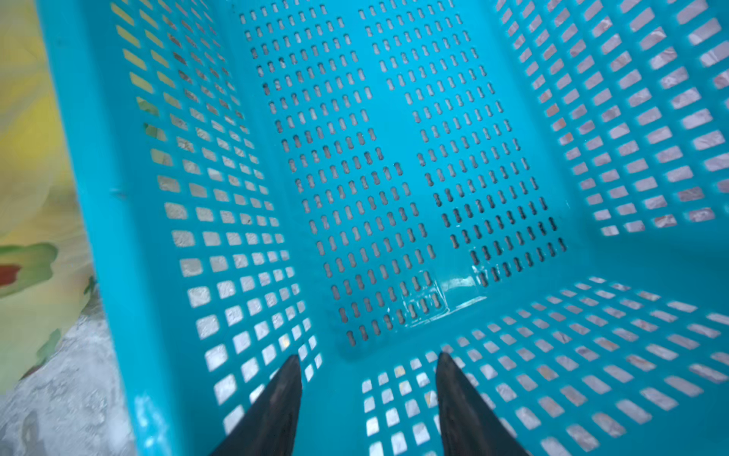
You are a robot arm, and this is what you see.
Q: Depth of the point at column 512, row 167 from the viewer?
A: 0.188 m from the camera.
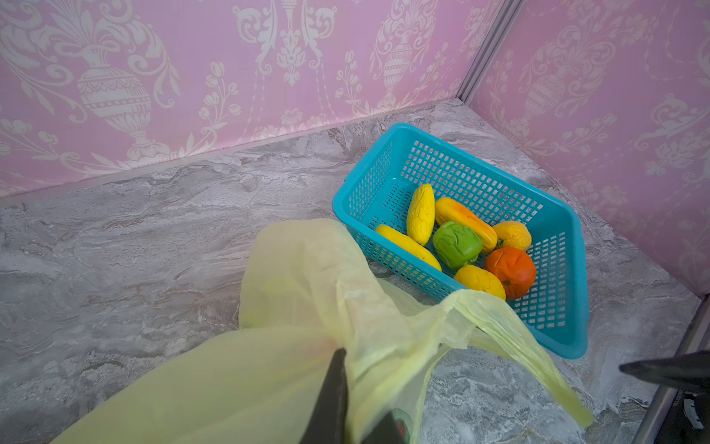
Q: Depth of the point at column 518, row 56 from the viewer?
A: 0.688 m from the camera.
